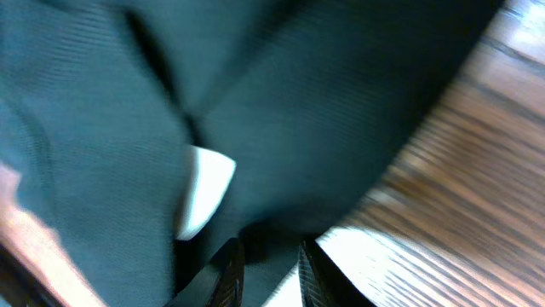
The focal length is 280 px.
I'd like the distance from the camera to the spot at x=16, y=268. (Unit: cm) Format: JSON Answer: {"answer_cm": 29.3}
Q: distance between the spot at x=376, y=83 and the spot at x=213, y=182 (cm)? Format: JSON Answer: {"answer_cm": 7.1}
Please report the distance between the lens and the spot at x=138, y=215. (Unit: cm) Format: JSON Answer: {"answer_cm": 12.4}
